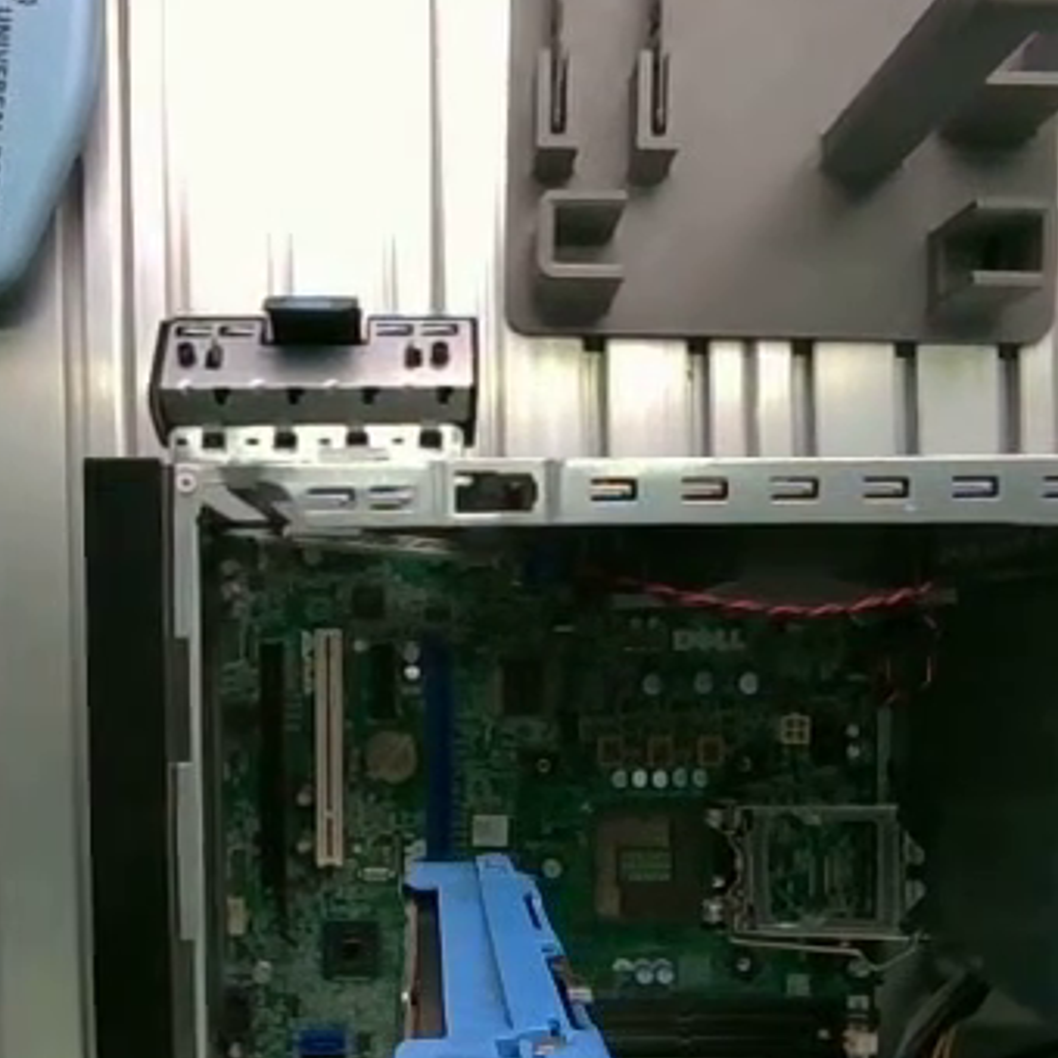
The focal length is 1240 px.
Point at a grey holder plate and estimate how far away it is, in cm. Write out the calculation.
Position in the image: (819, 160)
Edge pixels: (510, 116), (1054, 127)
Apparent size = √((1054 - 510)² + (127 - 116)²) = 544 px
Real size ≈ 20.8 cm
Depth = focal length · real size / apparent size = 1240 · 20.8 / 544 = 47.4 cm
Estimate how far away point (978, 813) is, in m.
0.39
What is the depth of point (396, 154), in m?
0.47
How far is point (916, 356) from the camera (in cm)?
47.2
